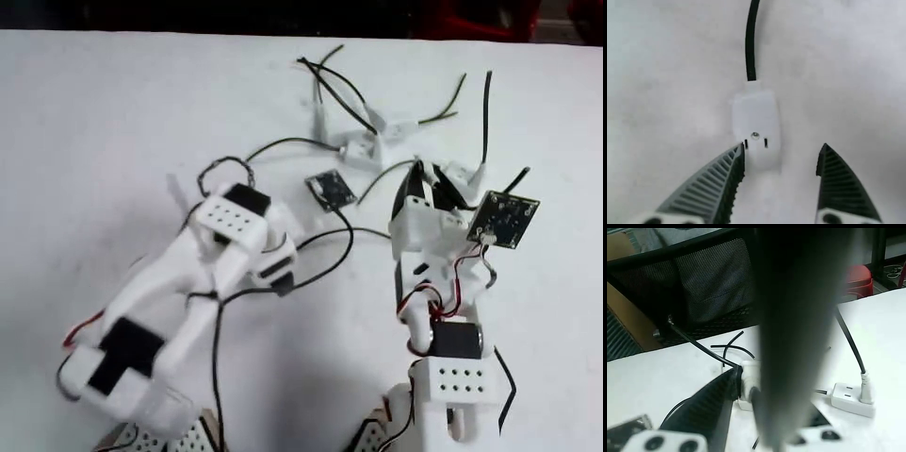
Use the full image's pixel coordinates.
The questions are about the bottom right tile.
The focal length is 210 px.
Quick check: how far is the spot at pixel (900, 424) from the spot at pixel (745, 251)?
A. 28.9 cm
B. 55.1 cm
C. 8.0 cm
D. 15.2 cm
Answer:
B.
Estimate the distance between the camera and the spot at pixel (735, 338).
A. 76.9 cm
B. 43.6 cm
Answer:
B.
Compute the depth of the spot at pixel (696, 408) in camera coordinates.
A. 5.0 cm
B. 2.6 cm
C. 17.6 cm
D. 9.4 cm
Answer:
D.
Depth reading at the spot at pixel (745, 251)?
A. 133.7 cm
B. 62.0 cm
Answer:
B.
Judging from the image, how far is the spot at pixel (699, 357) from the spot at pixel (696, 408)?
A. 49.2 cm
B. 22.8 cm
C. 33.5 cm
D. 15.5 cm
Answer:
C.
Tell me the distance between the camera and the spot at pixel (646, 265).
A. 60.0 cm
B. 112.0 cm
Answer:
A.
